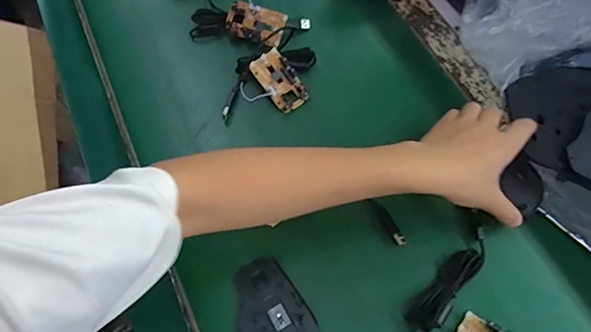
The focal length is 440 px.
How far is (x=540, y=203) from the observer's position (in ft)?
1.613

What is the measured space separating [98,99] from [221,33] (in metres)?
0.189

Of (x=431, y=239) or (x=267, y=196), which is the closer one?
(x=267, y=196)

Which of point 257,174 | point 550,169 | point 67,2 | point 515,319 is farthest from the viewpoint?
point 67,2

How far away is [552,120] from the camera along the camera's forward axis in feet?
1.765

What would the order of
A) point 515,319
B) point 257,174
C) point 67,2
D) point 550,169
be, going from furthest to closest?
1. point 67,2
2. point 550,169
3. point 515,319
4. point 257,174

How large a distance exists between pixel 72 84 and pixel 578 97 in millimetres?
641

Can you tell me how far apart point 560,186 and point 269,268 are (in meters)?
0.340

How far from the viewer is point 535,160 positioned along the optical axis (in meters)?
0.538

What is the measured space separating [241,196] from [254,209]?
0.021m

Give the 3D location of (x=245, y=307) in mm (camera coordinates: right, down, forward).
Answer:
(-52, 142, 449)

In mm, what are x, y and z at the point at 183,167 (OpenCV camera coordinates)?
(-96, 1, 370)

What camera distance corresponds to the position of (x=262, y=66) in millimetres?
554

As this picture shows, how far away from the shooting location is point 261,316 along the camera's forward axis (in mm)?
447

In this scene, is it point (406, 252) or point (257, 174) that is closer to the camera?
point (257, 174)

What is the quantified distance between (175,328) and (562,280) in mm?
398

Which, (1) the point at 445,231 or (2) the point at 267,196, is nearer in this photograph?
(2) the point at 267,196

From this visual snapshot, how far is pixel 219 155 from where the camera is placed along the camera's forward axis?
0.389m

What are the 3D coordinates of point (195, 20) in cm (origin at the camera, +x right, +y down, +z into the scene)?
(-14.0, -20.3, 59.7)

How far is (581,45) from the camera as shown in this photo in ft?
1.899

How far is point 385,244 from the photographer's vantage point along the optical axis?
0.484 meters

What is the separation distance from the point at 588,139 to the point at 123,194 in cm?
48.9

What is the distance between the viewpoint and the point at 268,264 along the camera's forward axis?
0.461 metres
